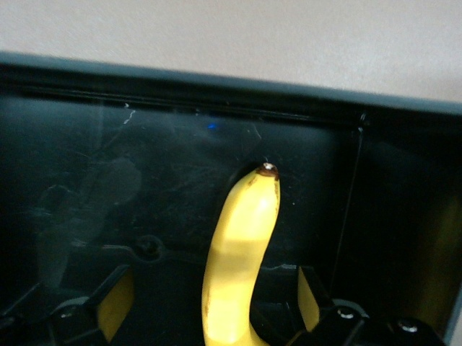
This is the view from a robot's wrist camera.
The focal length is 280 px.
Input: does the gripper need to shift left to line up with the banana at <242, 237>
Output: no
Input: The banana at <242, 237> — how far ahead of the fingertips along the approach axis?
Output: approx. 0.010 meters
